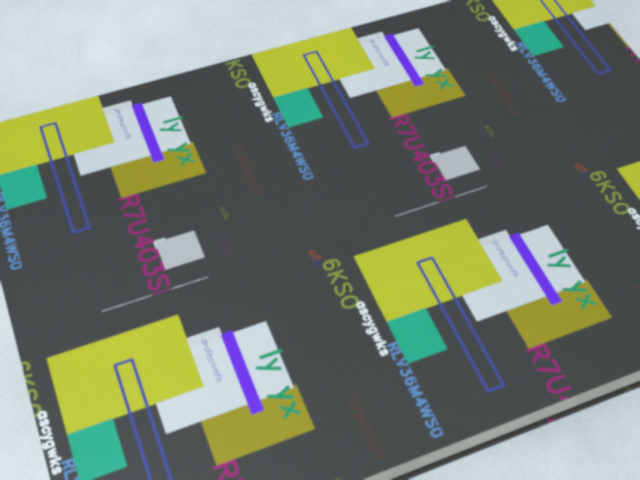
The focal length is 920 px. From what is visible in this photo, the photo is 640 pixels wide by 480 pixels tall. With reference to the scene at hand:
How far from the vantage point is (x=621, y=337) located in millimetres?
243

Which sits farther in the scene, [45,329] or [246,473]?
[45,329]

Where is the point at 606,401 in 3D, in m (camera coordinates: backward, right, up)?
(-0.249, 0.078, -0.044)

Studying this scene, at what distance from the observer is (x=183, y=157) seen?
0.896 ft

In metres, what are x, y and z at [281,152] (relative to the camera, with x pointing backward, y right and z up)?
(-0.275, -0.012, 0.026)

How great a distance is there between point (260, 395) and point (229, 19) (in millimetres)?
154

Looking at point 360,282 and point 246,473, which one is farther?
point 360,282

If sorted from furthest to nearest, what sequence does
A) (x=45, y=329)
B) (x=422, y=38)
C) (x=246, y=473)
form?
(x=422, y=38) > (x=45, y=329) > (x=246, y=473)

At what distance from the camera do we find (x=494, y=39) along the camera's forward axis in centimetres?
30.4

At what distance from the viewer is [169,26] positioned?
32.6cm

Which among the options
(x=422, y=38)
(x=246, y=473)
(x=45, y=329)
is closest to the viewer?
(x=246, y=473)

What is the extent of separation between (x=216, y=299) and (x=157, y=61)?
0.355 feet

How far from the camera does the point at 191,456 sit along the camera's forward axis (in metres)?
0.222

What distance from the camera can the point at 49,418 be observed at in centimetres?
22.6

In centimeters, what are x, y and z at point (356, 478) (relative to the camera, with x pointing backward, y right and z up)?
(-22.0, 0.9, -5.7)

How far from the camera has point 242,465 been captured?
0.221m

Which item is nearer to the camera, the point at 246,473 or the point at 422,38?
the point at 246,473

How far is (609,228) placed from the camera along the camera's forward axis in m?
0.262

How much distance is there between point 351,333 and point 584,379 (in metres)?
0.061

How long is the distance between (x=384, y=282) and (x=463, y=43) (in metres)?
0.097

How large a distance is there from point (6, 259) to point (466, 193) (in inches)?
5.17

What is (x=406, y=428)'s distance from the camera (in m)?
0.227

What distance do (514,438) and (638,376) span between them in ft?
0.126
